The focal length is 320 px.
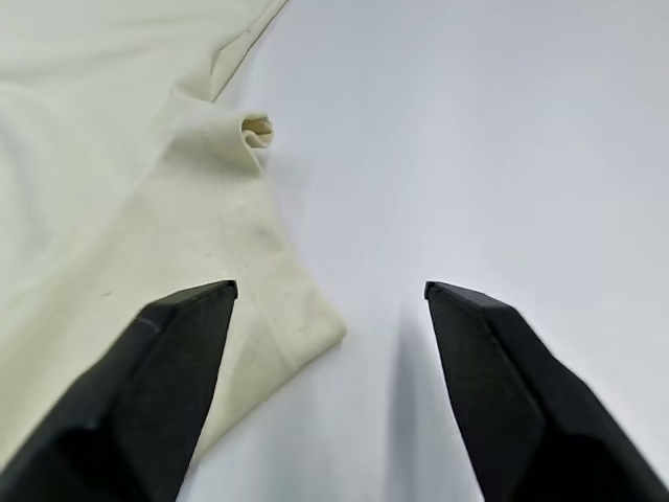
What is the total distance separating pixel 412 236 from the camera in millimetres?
144

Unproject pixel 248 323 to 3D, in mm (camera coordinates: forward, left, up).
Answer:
(124, 33, -22)

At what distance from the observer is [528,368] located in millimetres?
57

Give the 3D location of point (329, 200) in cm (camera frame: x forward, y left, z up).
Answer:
(15.8, 0.2, 3.4)

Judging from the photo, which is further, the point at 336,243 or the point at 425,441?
the point at 336,243

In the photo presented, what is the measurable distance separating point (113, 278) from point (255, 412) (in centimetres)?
8.4

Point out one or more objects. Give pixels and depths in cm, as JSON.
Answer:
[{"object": "small rolled pucker", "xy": [256, 130], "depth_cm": 16.5}]

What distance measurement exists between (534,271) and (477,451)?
0.292ft

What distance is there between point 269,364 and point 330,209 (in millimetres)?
78

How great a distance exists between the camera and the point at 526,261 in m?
0.134

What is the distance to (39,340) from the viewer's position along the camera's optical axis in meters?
0.124

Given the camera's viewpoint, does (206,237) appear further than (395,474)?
Yes

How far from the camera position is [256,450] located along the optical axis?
0.110m

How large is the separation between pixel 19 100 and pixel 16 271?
0.457ft

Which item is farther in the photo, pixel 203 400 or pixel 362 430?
pixel 362 430

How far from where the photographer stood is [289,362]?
0.391 ft

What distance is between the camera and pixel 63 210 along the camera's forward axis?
0.161 m

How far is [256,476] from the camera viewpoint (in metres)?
0.106
